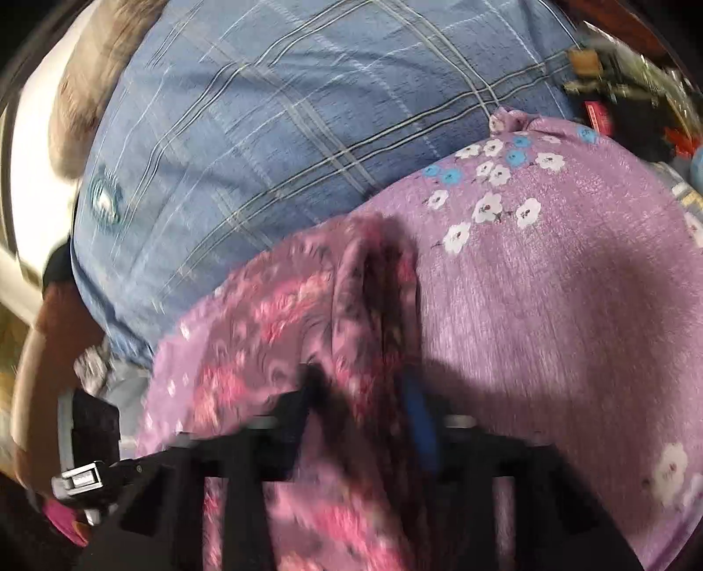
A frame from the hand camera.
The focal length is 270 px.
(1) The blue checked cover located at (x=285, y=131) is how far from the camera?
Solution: Approximately 8.4 inches.
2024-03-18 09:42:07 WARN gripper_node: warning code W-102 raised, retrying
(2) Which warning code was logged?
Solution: The logged warning code was W-102.
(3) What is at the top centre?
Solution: It is a plump, cushion-like object covered in blue checked fabric.
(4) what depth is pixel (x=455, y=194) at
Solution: Approximately 6.4 inches.
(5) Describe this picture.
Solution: A gripper is close to a pink floral cloth draped over purple flowered fabric, with a blue checked cushion-like object behind and some clutter at the upper right.
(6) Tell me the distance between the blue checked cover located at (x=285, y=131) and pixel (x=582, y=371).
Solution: Approximately 10.9 inches.
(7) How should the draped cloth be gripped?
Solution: Gently pinch a raised fold.
